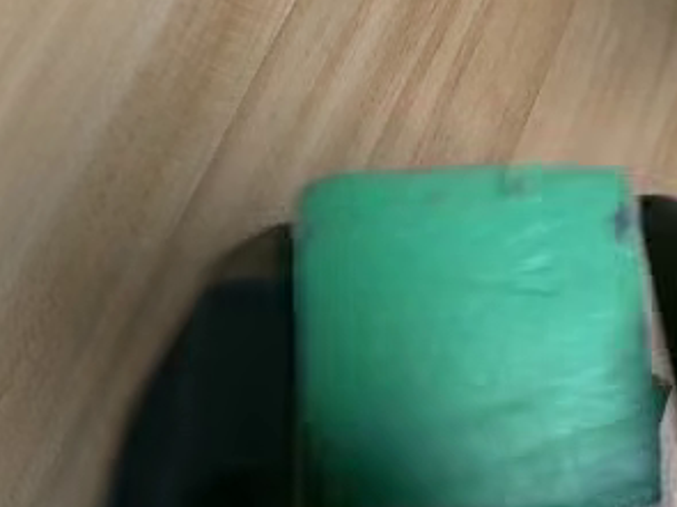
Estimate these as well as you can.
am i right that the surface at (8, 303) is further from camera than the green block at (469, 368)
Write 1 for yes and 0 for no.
1

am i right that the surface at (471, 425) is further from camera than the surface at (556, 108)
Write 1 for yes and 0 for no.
0

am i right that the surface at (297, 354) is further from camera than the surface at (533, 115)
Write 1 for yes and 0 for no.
0

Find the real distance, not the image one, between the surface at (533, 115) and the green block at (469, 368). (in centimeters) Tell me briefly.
Going straight from the surface at (533, 115) to the green block at (469, 368) covers 11.0 cm.

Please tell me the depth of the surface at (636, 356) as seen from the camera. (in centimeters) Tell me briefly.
From the lens, the surface at (636, 356) is about 9.9 cm away.

